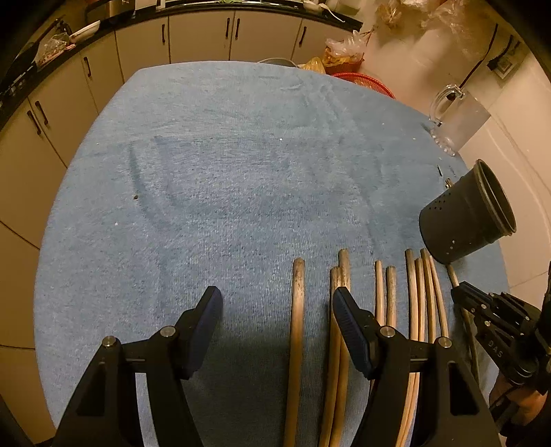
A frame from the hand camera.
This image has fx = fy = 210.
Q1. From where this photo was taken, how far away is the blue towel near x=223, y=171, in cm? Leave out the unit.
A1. 16.8

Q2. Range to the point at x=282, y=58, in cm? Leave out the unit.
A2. 50.7

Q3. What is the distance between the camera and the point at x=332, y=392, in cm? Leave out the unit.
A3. 11.2

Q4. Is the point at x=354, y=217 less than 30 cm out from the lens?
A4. yep

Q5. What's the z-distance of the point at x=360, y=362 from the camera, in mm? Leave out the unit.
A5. 67

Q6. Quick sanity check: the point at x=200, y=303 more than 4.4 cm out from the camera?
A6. yep

